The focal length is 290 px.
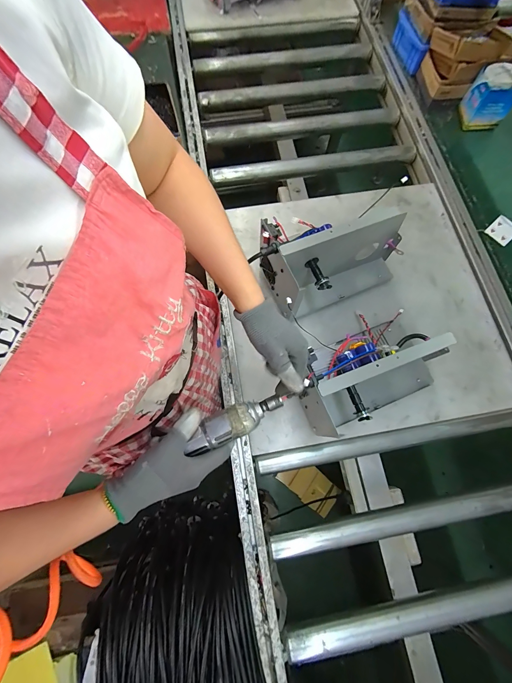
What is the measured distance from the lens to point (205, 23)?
0.98 meters

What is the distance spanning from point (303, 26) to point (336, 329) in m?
1.06

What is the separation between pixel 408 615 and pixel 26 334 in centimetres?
71.9

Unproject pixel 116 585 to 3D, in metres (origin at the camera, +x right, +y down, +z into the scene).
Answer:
(-0.278, 0.486, 0.576)

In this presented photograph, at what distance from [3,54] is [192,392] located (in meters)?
0.35

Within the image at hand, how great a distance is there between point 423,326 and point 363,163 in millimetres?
517

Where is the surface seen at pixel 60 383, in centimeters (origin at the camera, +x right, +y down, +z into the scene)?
(-13.2, 2.8, 19.5)

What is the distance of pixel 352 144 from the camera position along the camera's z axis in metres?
0.93

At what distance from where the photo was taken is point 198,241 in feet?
1.20

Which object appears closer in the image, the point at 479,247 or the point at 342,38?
the point at 479,247

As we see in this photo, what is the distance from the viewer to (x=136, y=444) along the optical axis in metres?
0.40

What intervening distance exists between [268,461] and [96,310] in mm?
486

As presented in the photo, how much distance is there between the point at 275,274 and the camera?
581 mm

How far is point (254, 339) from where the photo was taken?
0.36 m

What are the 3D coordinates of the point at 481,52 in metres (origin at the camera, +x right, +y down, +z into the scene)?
(0.580, -0.743, 0.745)

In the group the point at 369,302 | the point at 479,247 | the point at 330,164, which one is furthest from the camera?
the point at 330,164

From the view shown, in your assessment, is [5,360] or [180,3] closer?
[5,360]

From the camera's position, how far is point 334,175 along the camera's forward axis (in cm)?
95.1

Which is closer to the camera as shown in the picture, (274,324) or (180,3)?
(274,324)

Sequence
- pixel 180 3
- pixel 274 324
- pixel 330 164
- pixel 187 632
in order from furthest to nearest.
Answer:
pixel 180 3
pixel 330 164
pixel 187 632
pixel 274 324

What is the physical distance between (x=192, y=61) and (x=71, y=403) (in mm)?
1156

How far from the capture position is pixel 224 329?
2.137 feet

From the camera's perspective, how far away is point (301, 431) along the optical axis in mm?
585
